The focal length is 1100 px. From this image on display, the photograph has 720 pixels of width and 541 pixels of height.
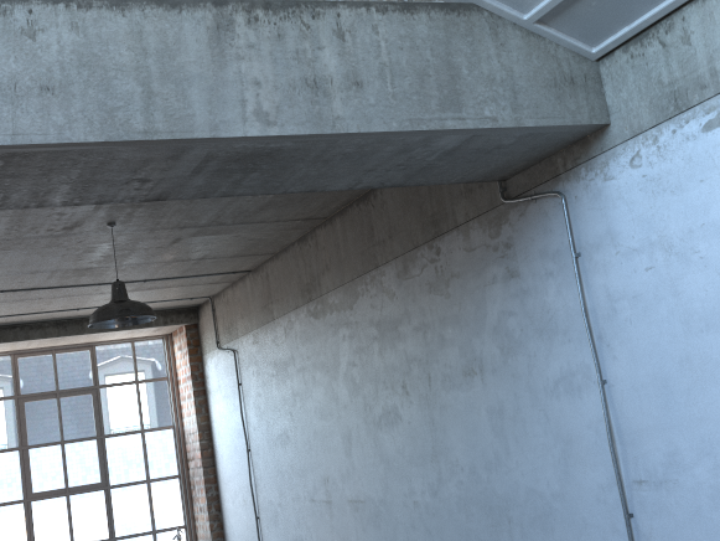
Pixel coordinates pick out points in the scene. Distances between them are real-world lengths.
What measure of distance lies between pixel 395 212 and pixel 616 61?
2.77 m

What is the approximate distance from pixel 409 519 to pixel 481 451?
1338 millimetres

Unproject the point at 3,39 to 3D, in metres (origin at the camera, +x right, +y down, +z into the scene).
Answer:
(-1.50, -0.97, 4.55)

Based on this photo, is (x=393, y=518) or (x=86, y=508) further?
(x=86, y=508)

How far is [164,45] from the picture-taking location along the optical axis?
15.8 feet

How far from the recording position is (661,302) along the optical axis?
5487 millimetres

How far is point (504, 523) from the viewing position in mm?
7055

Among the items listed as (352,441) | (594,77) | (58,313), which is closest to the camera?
(594,77)

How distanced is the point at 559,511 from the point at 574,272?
1445 millimetres

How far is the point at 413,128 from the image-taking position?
5239 mm

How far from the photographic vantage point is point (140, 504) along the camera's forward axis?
13.4m

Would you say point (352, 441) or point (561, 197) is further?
point (352, 441)

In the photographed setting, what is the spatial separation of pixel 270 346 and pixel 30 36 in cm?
654

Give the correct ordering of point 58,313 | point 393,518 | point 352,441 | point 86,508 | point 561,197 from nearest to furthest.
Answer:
point 561,197 → point 393,518 → point 352,441 → point 58,313 → point 86,508

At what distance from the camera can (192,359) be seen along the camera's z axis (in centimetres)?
1316

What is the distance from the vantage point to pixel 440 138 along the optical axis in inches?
215

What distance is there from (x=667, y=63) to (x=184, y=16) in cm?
231

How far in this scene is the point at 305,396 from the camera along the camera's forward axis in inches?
398

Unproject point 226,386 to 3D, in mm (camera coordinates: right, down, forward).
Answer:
(-1499, 1293, 12366)

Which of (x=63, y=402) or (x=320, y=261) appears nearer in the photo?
(x=320, y=261)

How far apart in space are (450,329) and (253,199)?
5.97ft

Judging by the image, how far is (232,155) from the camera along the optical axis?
17.0ft

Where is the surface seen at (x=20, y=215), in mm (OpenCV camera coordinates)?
(-2348, -381, 7548)
